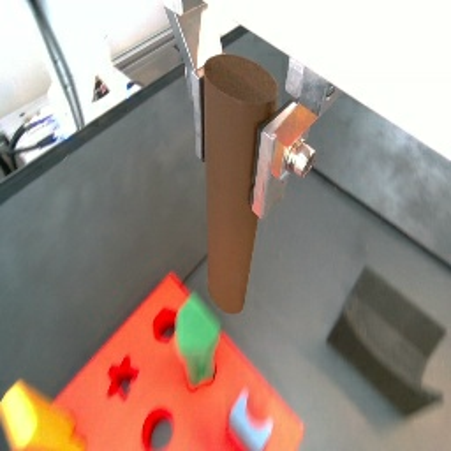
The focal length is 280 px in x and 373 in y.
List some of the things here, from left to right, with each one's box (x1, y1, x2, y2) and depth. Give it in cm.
1. yellow block: [0, 381, 85, 451], 22.2 cm
2. red board with holes: [55, 275, 303, 451], 33.3 cm
3. green block: [174, 294, 220, 386], 25.7 cm
4. dark gray curved block: [328, 270, 446, 414], 40.0 cm

